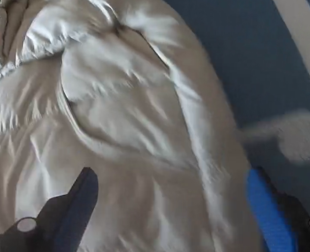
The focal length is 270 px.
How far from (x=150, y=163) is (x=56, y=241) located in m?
0.081

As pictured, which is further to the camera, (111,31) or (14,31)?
(14,31)

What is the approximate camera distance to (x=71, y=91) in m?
0.197

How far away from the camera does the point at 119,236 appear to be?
137 mm

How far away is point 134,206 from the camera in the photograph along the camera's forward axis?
0.461 ft

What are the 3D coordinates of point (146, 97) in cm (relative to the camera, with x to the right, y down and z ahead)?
(-0.5, -1.8, 16.5)

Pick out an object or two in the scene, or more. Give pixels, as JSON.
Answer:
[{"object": "cord", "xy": [301, 139]}]

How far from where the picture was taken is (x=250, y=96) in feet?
0.556

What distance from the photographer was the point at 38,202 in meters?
0.172

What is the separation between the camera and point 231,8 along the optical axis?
19.7 cm

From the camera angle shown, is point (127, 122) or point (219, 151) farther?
point (127, 122)

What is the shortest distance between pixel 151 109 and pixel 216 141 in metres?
0.045

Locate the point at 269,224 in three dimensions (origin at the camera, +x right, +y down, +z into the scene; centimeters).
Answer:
(4.1, 3.7, 8.6)

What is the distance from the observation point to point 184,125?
0.150 m

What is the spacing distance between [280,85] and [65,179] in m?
0.156

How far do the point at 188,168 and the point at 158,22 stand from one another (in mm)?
110

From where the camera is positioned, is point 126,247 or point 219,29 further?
point 219,29

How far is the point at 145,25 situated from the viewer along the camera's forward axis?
0.189m
